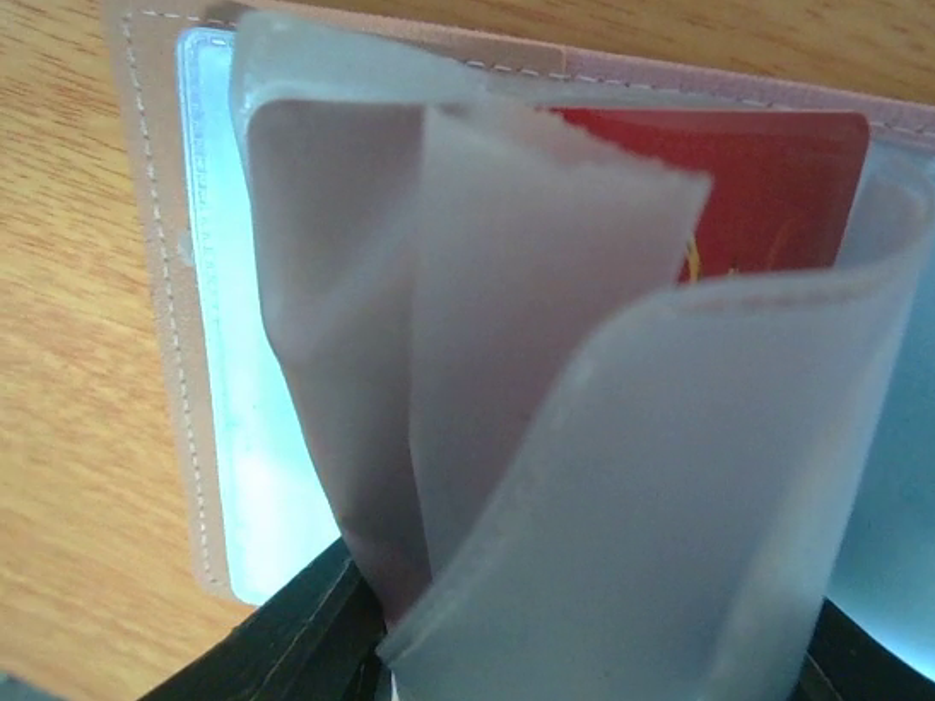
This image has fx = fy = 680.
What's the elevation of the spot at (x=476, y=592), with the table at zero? 3.2 cm
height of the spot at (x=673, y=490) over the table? 2.5 cm
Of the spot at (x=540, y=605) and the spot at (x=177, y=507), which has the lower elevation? the spot at (x=177, y=507)
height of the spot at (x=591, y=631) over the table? 3.1 cm
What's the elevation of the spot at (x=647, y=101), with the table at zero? 0.0 cm
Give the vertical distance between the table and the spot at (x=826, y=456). 1.8 cm
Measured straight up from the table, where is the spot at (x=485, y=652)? 3.3 cm
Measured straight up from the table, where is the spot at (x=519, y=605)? 3.2 cm
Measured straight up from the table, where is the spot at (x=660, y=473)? 2.5 cm
